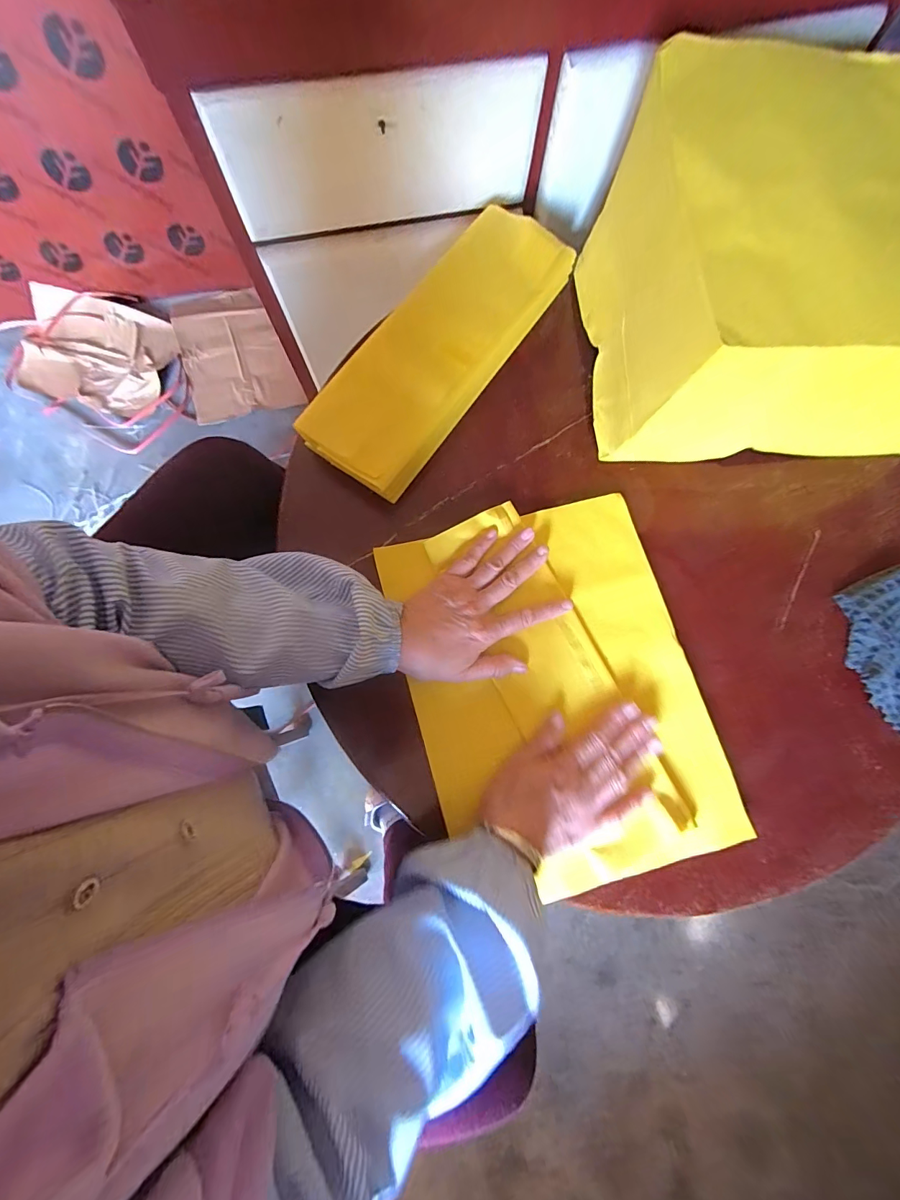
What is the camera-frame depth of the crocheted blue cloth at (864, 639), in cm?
42.7
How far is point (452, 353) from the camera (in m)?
0.430
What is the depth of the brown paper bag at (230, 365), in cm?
102.5
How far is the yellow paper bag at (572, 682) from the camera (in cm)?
40.7
